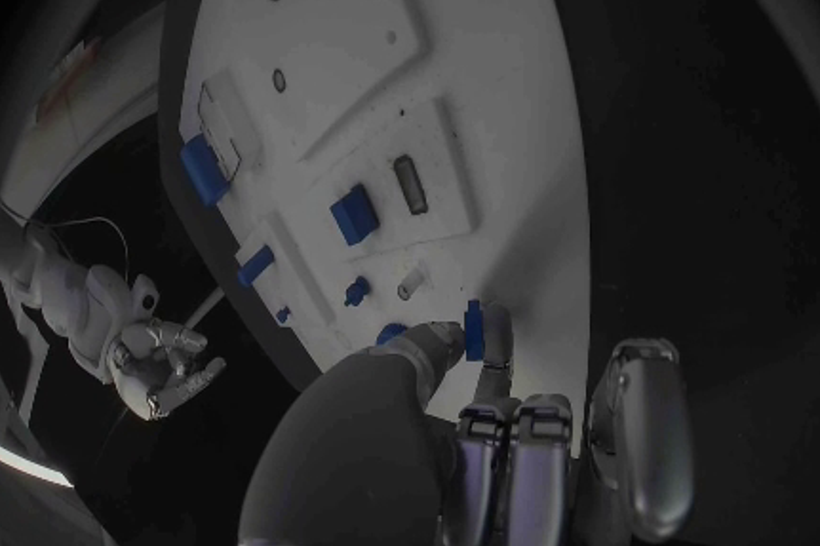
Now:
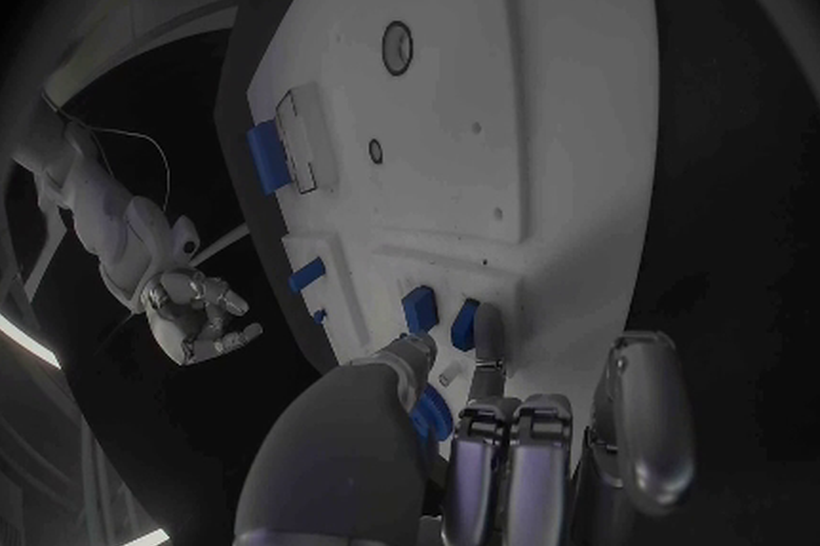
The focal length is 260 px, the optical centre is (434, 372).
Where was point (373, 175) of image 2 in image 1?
[282, 106]
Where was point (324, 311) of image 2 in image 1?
[286, 308]
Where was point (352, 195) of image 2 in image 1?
[276, 151]
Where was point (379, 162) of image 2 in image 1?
[284, 89]
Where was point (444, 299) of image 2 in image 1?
[374, 186]
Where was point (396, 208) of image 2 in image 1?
[308, 121]
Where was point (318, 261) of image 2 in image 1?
[265, 249]
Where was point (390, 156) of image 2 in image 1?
[292, 76]
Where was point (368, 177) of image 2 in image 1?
[279, 114]
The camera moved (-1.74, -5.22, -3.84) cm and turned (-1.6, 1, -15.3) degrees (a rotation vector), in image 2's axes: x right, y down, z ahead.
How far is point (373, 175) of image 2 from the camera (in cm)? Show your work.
Same point in image 1: (282, 106)
Lens distortion: too large to triangulate
Estimated depth ~ 14.2 cm
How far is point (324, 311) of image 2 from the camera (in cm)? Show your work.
Same point in image 1: (286, 308)
Lens distortion: too large to triangulate
Estimated depth ~ 31.2 cm
